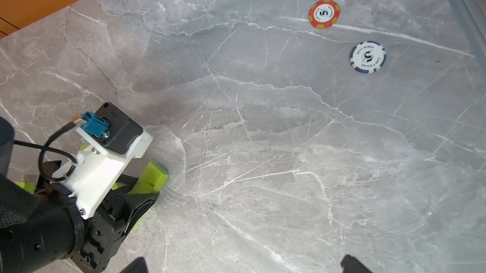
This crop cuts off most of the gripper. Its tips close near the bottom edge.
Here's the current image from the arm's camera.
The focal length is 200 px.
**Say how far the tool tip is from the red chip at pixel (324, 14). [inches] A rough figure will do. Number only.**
12

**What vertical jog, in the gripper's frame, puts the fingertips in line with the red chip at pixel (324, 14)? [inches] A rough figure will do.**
up: 5

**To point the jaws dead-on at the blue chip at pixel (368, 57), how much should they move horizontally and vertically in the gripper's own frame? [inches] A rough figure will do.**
right: 6; up: 3

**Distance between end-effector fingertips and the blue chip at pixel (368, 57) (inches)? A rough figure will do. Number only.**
11

